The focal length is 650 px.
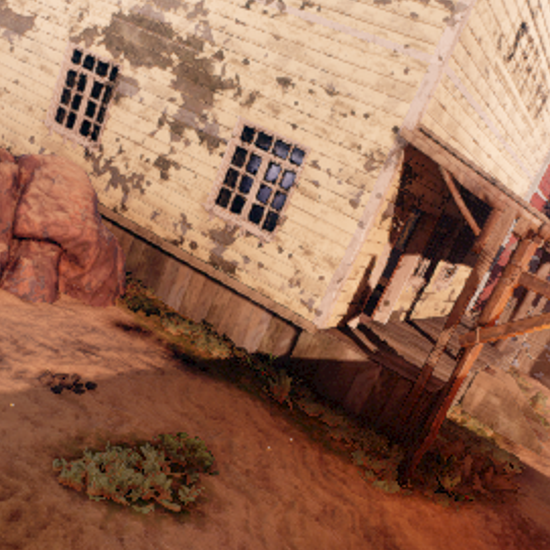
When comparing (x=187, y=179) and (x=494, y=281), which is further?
(x=494, y=281)

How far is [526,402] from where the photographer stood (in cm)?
1330

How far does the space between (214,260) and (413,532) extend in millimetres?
5684

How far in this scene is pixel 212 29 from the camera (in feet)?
36.7

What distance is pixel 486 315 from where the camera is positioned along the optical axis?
7707 millimetres

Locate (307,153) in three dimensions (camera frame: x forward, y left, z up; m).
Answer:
(10.24, -0.49, 1.75)

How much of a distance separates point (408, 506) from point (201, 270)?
5.43 metres

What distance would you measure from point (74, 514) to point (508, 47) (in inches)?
399

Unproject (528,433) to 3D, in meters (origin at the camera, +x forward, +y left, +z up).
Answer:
(12.17, -4.87, -3.09)

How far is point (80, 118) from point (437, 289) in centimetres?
838

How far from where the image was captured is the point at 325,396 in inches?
392

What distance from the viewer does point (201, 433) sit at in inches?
289

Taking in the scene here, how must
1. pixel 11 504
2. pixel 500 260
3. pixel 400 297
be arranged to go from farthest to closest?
1. pixel 500 260
2. pixel 400 297
3. pixel 11 504

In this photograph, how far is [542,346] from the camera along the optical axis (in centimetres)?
2004

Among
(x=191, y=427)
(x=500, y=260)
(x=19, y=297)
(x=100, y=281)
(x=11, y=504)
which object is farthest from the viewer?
(x=500, y=260)

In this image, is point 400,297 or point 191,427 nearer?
point 191,427

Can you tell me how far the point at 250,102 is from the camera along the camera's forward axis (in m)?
10.8

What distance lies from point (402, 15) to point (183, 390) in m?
5.97

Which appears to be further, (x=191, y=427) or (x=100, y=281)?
(x=100, y=281)

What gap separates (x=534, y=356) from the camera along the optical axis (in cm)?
2016

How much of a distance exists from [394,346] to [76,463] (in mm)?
6709

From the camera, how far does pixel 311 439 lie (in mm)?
8409

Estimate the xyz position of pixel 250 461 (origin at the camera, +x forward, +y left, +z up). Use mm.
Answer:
(7136, 277, -2147)
